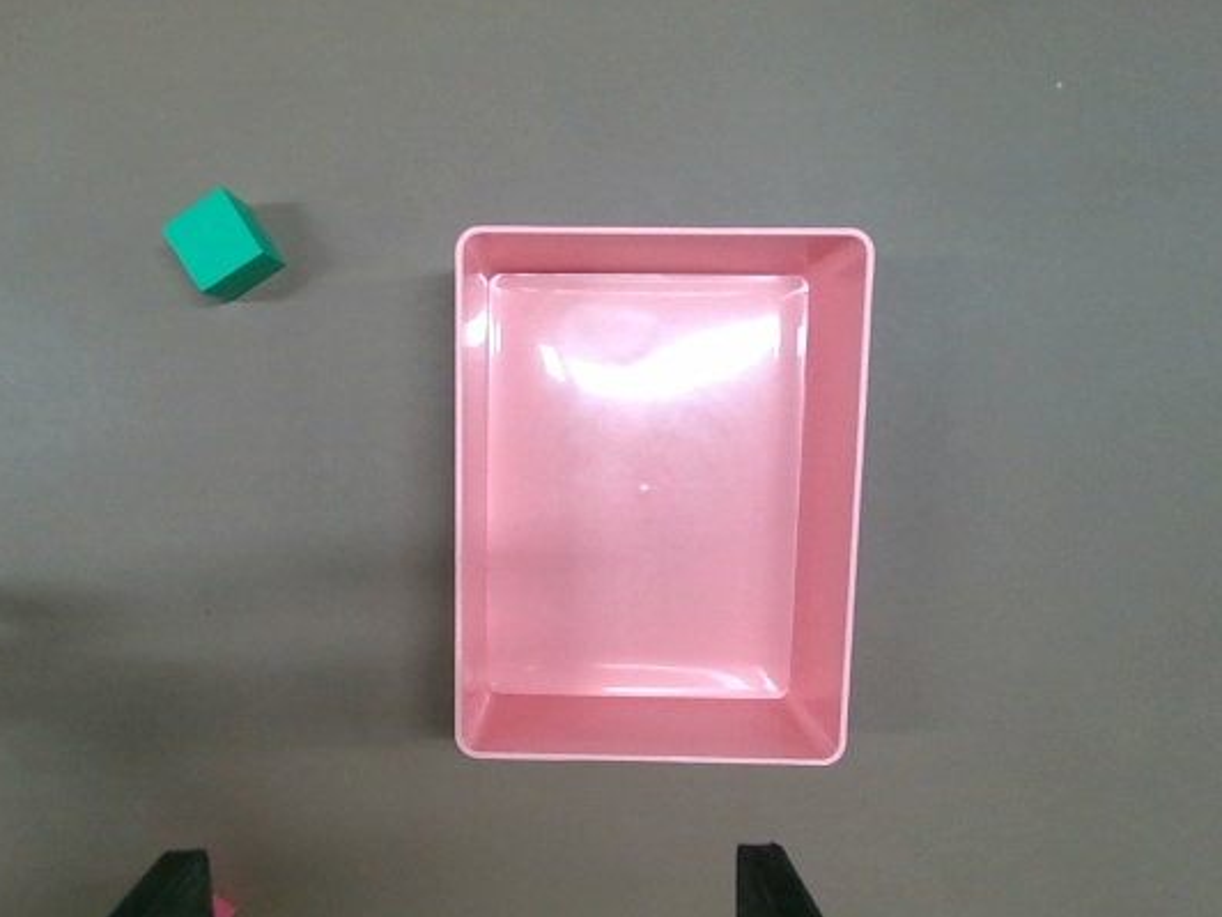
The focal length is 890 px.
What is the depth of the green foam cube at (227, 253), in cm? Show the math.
True size ≈ 6.1 cm
Edges: (195, 205), (250, 287)
Size in pixels = sqrt((250 - 195)^2 + (287 - 205)^2) = 99 px
Distance = focal length * true size / size in pixels = 890 * 6.1 / 99 = 54.8 cm
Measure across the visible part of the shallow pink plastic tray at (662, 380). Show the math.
True size ≈ 32.6 cm
Edges: (660, 758), (665, 230)
Size in pixels = sqrt((665 - 660)^2 + (758 - 230)^2) = 528 px
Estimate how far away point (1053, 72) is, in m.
0.579
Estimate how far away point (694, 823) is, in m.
0.661
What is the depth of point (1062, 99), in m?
0.581
